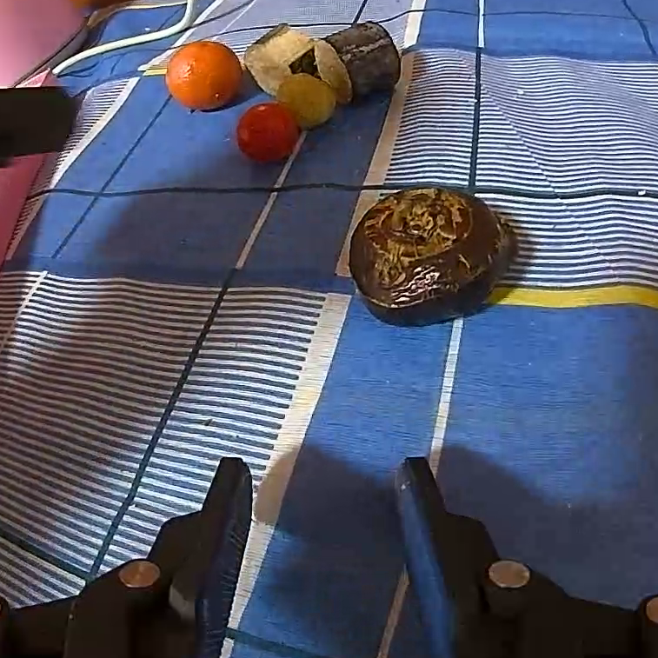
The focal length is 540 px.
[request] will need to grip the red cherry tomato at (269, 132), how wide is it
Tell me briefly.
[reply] Maybe 2.6 centimetres.
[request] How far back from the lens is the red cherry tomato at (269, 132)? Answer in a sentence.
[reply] It's 20.6 centimetres away.
